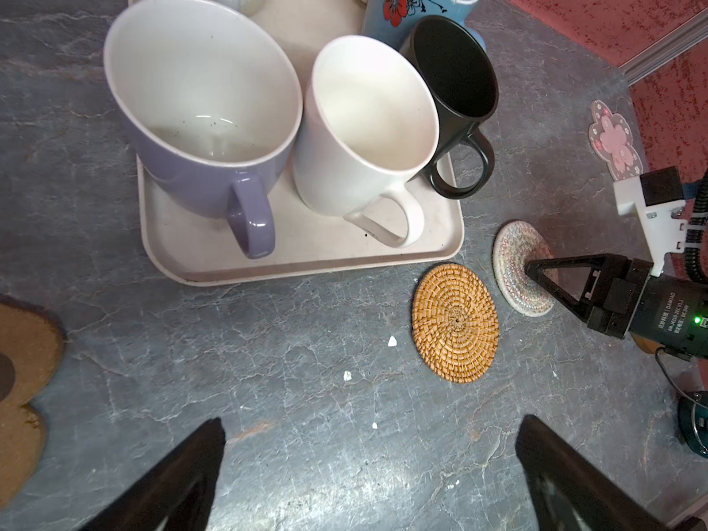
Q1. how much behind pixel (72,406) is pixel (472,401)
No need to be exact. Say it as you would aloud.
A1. Eleven centimetres

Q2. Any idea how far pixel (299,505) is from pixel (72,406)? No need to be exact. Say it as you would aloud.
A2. Fifteen centimetres

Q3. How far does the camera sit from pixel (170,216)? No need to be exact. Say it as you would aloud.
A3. Twenty-one centimetres

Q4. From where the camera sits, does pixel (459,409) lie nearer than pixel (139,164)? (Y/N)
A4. N

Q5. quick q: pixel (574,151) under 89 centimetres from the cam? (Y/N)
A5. Y

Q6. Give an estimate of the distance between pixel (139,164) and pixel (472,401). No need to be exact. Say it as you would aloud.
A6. Thirty-two centimetres

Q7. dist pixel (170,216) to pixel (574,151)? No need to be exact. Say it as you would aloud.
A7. Fifty-four centimetres

